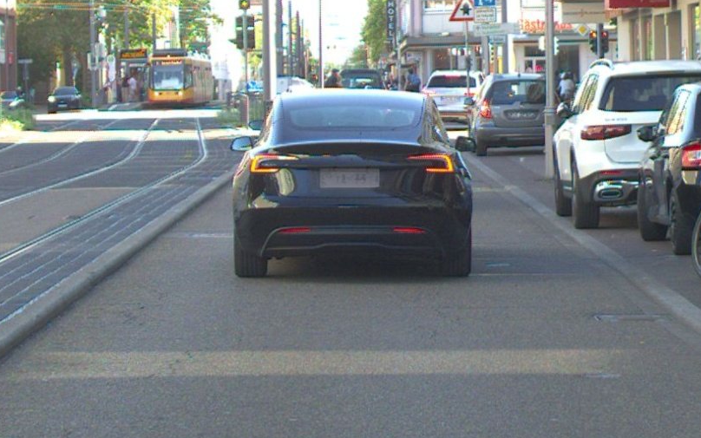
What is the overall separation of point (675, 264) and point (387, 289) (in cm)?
330

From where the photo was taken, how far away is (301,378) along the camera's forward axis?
1501 centimetres

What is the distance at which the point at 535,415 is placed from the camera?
44.0 ft

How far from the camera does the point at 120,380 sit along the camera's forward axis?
15.0m

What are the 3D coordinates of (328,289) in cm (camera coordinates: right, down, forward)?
(-15, 49, 2105)

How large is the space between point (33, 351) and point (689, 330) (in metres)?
4.05

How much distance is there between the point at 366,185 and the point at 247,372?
668 centimetres

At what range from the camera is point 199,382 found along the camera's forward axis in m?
14.9

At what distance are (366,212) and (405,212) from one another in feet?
0.94

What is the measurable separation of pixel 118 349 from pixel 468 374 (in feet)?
7.57

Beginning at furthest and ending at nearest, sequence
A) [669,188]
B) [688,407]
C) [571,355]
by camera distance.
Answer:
1. [669,188]
2. [571,355]
3. [688,407]

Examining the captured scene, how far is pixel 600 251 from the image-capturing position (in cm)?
2576

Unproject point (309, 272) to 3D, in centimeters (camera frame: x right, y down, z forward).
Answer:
(-30, 39, 2199)

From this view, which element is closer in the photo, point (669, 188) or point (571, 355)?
point (571, 355)

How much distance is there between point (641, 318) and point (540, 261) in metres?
5.32

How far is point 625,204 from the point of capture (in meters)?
29.3

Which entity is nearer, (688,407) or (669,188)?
(688,407)

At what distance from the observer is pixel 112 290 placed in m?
20.9

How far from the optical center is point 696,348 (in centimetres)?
1667

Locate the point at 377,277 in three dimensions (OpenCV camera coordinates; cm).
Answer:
(20, 43, 2236)

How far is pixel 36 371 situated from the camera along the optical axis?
15.5 m

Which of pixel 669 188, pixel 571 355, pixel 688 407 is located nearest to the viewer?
pixel 688 407
